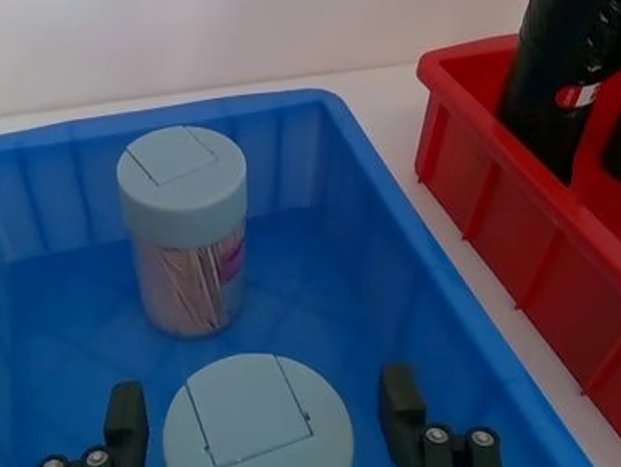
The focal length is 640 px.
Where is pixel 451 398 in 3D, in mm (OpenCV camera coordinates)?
(47, 56, 229)

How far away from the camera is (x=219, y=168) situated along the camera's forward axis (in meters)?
0.229

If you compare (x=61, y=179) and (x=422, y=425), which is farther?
(x=61, y=179)

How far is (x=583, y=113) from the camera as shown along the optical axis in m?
0.283

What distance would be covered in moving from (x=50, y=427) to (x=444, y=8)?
1.187 ft

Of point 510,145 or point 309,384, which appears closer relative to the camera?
point 309,384

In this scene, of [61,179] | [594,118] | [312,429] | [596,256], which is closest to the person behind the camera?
[312,429]

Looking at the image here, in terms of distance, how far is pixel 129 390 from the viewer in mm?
175

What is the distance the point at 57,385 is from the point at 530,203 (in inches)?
8.33

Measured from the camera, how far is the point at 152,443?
24.2cm

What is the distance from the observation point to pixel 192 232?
0.222 m

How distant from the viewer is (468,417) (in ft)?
0.721

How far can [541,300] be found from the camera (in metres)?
0.295

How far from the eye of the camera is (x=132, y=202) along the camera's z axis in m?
0.215

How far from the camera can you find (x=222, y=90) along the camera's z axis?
1.362 ft

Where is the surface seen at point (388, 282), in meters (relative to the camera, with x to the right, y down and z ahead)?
(0.030, 0.019, 0.259)

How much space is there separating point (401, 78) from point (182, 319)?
26.7 cm

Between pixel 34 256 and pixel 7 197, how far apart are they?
0.040 m

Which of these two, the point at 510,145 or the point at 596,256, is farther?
the point at 510,145

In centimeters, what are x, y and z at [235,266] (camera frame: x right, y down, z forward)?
(-3.0, 1.3, 25.2)

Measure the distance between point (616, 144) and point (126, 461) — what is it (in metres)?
0.319

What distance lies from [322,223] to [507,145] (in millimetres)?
94

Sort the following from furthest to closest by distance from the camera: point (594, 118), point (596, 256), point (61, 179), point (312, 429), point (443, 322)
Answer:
point (594, 118) > point (61, 179) > point (596, 256) > point (443, 322) > point (312, 429)
